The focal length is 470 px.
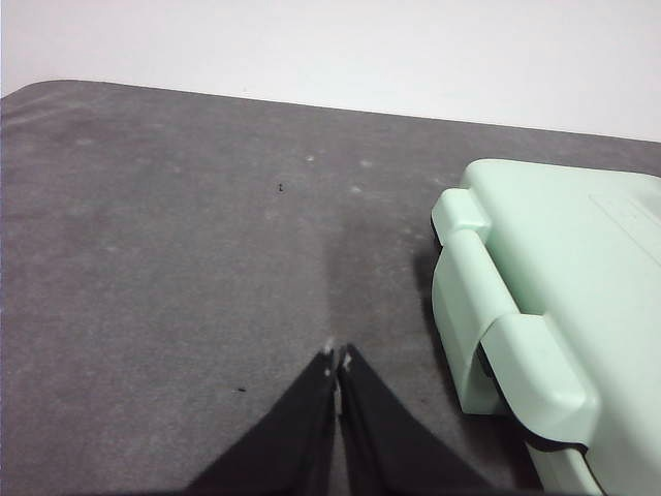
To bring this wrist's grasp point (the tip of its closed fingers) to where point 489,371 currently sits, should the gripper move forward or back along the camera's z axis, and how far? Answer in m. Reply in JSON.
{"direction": "forward", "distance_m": 0.084}

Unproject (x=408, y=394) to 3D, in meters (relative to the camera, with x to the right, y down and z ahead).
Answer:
(0.039, 0.081, 0.263)

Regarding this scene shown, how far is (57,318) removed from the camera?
27.7 centimetres

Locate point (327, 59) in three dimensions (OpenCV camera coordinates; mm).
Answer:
(-14, -264, 657)

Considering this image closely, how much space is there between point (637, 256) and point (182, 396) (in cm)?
24.6

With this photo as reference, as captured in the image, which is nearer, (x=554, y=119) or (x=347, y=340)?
(x=347, y=340)

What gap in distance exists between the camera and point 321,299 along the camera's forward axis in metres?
0.32

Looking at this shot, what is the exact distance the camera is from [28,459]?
0.677 feet

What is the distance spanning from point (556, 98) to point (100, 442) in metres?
0.72

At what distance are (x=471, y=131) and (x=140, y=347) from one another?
55.5 cm

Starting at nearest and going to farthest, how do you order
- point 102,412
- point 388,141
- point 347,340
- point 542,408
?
point 542,408
point 102,412
point 347,340
point 388,141

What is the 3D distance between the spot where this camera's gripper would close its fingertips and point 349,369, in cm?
2.1

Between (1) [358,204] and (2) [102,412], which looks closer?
(2) [102,412]

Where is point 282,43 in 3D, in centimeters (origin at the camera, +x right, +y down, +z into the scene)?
(-7.6, -28.0, 64.3)

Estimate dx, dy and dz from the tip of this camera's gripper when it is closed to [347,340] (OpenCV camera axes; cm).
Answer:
(0.5, 2.8, 16.9)

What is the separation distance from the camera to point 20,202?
0.38 meters

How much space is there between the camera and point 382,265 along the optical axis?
367 millimetres

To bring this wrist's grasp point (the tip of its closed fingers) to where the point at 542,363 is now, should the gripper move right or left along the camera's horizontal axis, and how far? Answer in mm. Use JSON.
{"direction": "right", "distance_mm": 79}

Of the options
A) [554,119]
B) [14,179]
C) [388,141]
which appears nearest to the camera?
[14,179]

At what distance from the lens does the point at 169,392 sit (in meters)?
0.24

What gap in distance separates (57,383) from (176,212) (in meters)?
0.18

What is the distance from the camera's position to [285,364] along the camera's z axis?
0.27m

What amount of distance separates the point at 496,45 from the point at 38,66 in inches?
24.86

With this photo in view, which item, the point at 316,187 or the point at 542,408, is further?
the point at 316,187

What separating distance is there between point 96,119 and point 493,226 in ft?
1.55

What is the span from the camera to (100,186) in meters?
0.41

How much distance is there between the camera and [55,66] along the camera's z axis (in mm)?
647
